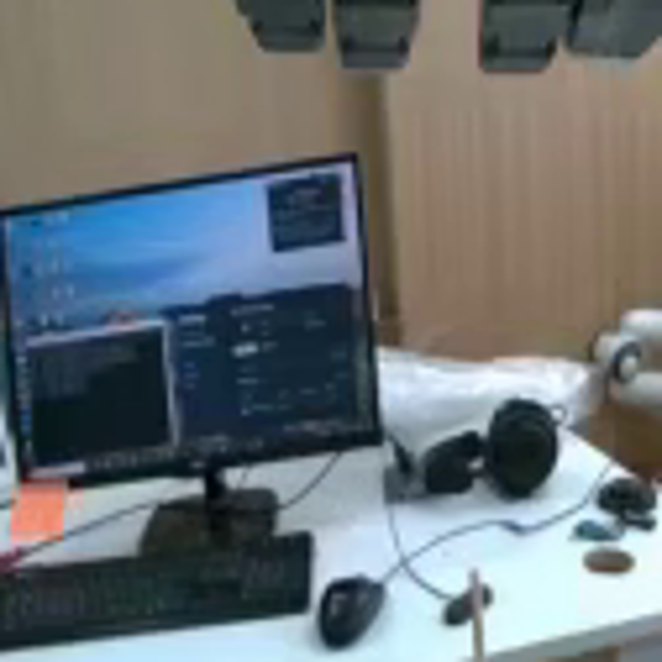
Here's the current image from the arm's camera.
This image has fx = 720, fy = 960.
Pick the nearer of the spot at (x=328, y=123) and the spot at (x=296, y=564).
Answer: The spot at (x=296, y=564).
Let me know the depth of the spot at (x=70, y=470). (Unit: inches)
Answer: ~42 in.
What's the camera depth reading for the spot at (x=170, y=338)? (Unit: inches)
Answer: ~42 in.
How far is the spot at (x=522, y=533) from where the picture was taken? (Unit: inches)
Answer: ~38 in.
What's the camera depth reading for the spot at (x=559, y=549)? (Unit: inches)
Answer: ~36 in.
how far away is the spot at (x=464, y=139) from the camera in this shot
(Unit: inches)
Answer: ~102 in.
